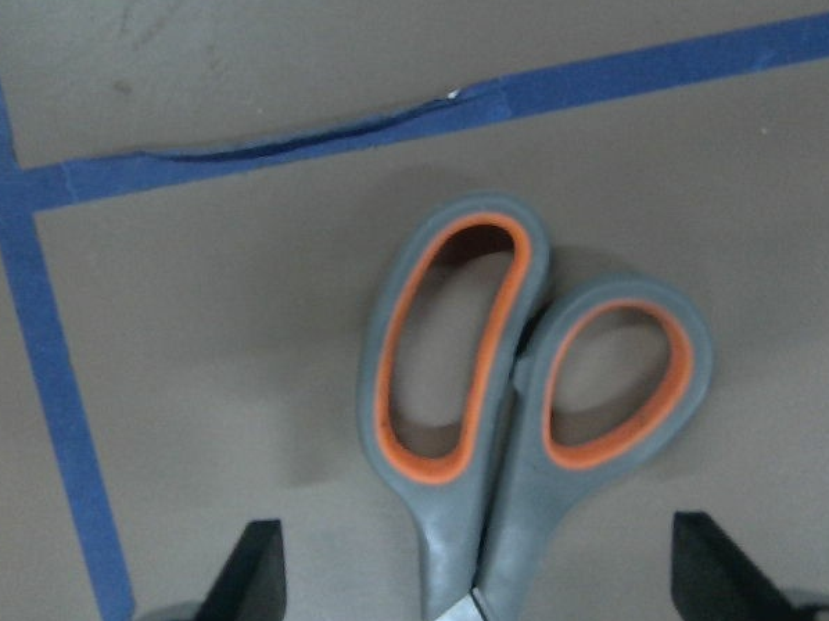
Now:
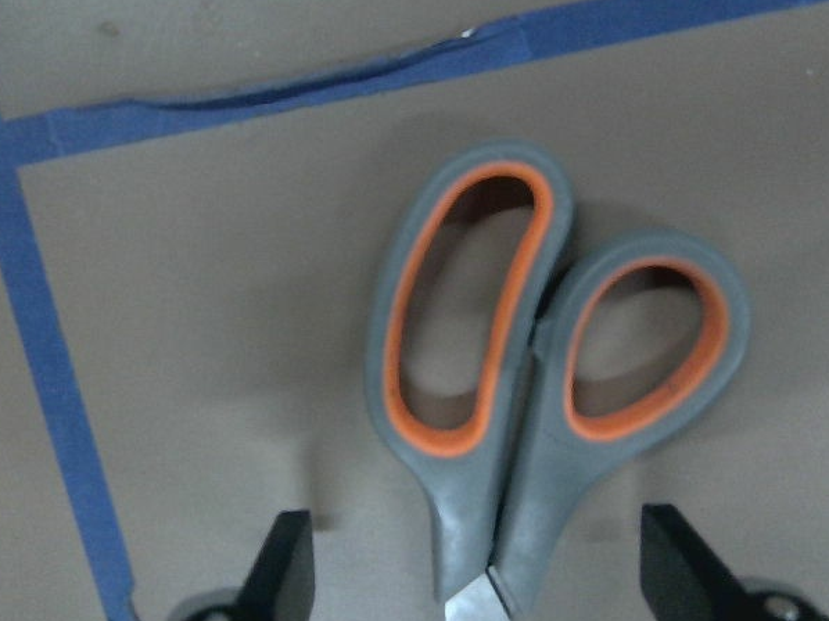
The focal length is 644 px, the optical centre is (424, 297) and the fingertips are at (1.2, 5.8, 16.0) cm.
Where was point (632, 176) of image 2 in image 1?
[603, 225]
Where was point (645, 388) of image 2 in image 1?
[618, 419]
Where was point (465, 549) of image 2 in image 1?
[451, 571]
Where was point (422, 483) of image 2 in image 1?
[410, 509]
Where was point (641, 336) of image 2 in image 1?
[613, 370]
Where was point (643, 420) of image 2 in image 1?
[616, 450]
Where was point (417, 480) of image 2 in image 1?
[406, 506]
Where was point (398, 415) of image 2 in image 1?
[388, 445]
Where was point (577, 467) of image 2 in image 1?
[555, 494]
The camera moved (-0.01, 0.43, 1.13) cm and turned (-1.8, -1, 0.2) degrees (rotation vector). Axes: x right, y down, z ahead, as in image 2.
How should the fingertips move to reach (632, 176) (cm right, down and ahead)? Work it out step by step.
Match in image 1: (603, 225)
Lens distortion: small
With the camera's turn undone = (603, 225) rotated by (1.8, 1, -0.2) degrees = (616, 203)
Shift in y = 203 - 176 = 27 px
Pixels from centre = 203 - 297 = -94 px
Depth = (focal length * move down - pixels from centre * move ahead) / shift = (644 * 0.43 - (-94) * 1.13) / 27 = (276.92 - (-106.22)) / 27 = 383.14 / 27 = 14.2 cm
Right of the camera = (x - centre x) * depth / focal length = (632 - 424) * 14.2 / 644 = 4.6 cm
Down from the camera = (y - centre y) * depth / focal length = (176 - 297) * 14.2 / 644 = -2.7 cm
Offset = (right, down, depth) - fingertips = (4.6, -2.7, 14.2) - (1.2, 5.8, 16.0) = (3.4, -8.5, -1.8) cm
Between the fingers? no
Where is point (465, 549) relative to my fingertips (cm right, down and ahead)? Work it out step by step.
Match in image 1: (451, 571)
Lens distortion: small
With the camera's turn undone = (451, 571) rotated by (1.8, 1, -0.2) degrees = (463, 548)
Shift in x = 463 - 465 = -2 px, too small to triangulate
Estimated depth: about 14.5 cm
Right of the camera = (x - centre x) * depth / focal length = (465 - 424) * 14.5 / 644 = 0.9 cm
Down from the camera = (y - centre y) * depth / focal length = (549 - 297) * 14.5 / 644 = 5.7 cm
Offset = (right, down, depth) - fingertips = (0.9, 5.7, 14.5) - (1.2, 5.8, 16.0) = (-0.3, -0.1, -1.5) cm
Between the fingers? yes
